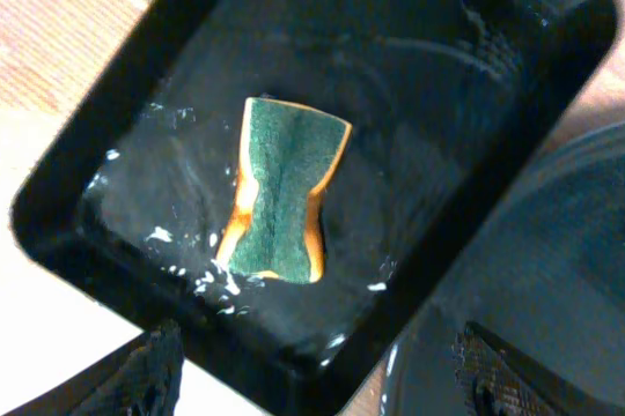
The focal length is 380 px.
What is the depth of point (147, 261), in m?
0.215
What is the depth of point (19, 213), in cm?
16.9
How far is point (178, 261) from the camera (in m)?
0.217
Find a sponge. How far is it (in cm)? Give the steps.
Location: (294, 136)
Edge pixels: (267, 276), (300, 104)
Size in pixels = √((300 − 267)² + (276 − 104)²) = 175 px
Real size ≈ 9.3 cm
Distance = focal length × real size ÷ size in pixels = 380 × 9.3 ÷ 175 = 20.2 cm
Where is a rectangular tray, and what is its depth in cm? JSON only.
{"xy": [450, 76], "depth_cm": 22.0}
